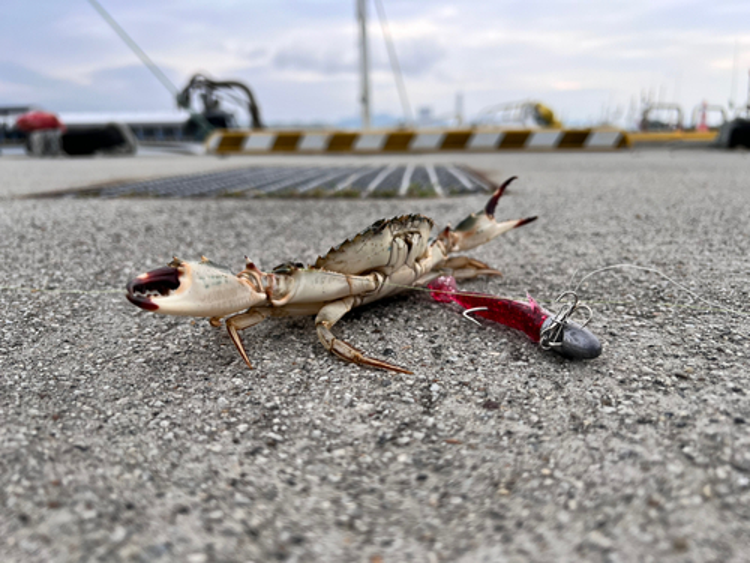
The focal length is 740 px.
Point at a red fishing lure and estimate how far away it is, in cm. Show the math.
Location: (524, 319)
Endpoints: (429, 284), (600, 349)
Apparent span = sqrt((600 - 429)^2 + (349 - 284)^2) = 183 px
Physical span ≈ 9.2 cm
Depth = focal length * physical span / apparent span = 740 * 9.2 / 183 = 37.2 cm
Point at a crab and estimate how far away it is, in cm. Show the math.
Location: (324, 279)
Endpoints: (129, 301), (531, 219)
Apparent span = sqrt((531 - 129)^2 + (301 - 219)^2) = 410 px
Physical span ≈ 20.6 cm
Depth = focal length * physical span / apparent span = 740 * 20.6 / 410 = 37.2 cm
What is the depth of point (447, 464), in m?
0.288
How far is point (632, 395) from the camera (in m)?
0.320
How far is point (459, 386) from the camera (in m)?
0.335
